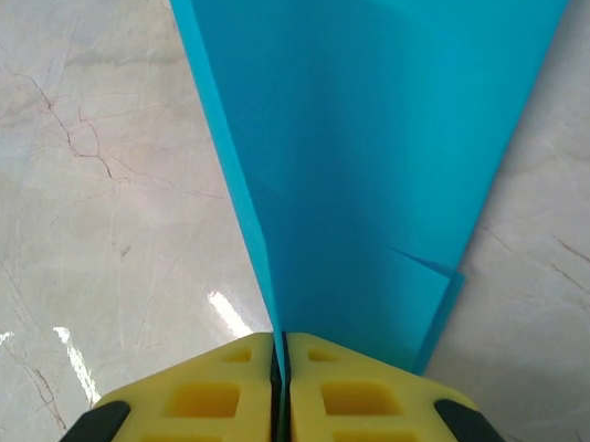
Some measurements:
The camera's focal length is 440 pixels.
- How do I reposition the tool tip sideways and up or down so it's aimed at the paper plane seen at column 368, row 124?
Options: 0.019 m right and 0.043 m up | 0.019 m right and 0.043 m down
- 0.019 m right and 0.043 m up
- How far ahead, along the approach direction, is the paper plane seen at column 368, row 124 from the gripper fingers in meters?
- 0.026 m
